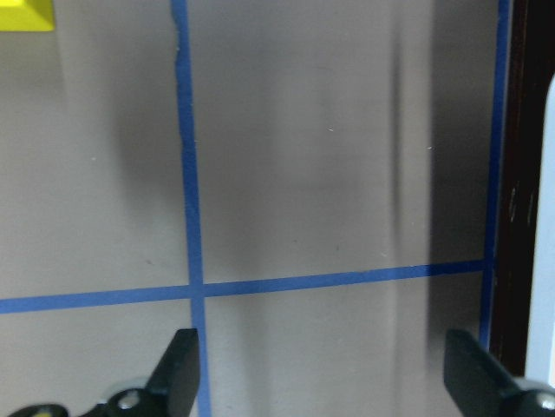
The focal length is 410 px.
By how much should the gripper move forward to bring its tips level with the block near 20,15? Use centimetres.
It's 8.5 cm.
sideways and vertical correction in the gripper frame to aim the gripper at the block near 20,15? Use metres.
Move the gripper 0.157 m left and 0.128 m up.
